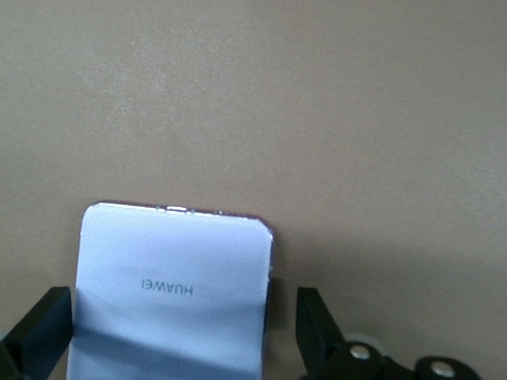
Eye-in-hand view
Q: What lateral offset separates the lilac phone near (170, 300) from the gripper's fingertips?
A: 5 millimeters left.
